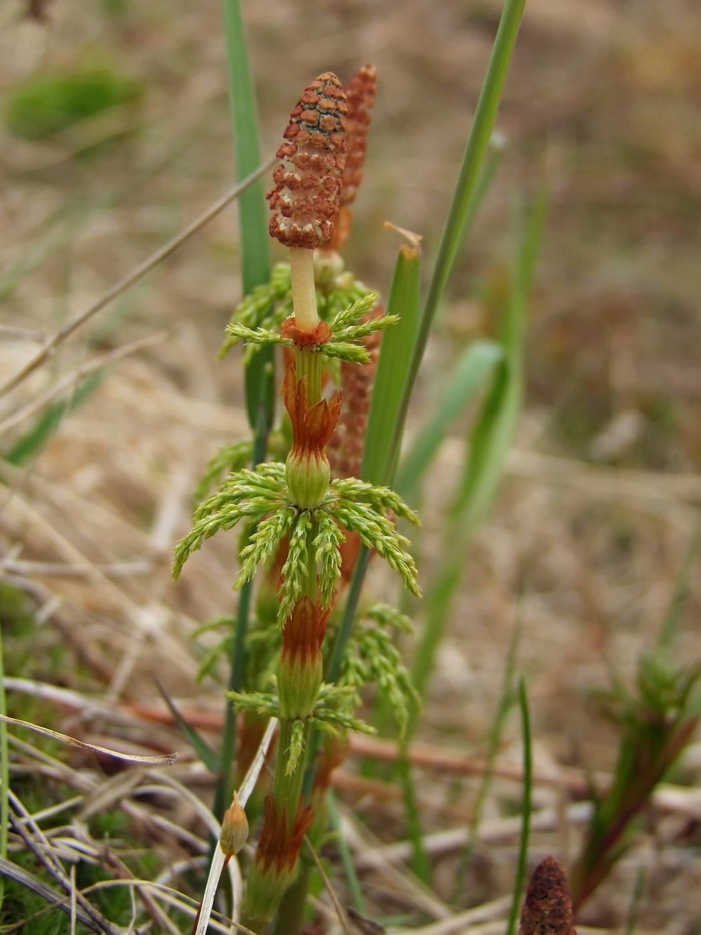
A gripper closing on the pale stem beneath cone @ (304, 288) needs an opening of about 3 mm.
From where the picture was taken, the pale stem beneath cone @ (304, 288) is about 182 mm away.
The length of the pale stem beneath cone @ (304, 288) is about 12 mm.
